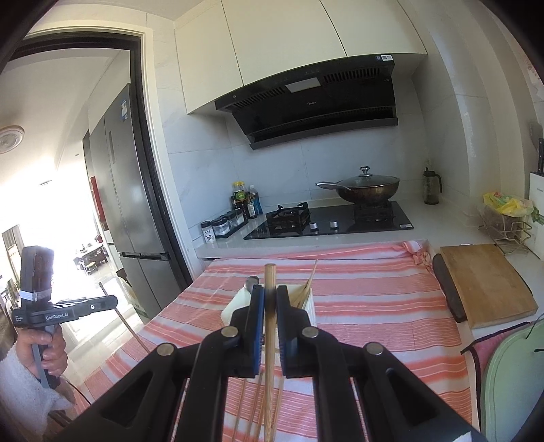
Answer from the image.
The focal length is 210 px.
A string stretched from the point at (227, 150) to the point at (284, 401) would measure 138.6 cm.
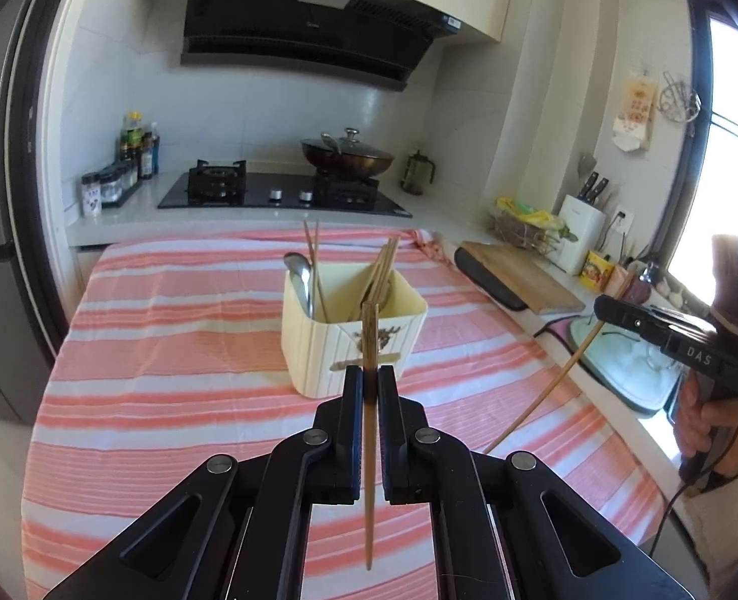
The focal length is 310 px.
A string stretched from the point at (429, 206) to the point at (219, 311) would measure 92.0 cm.
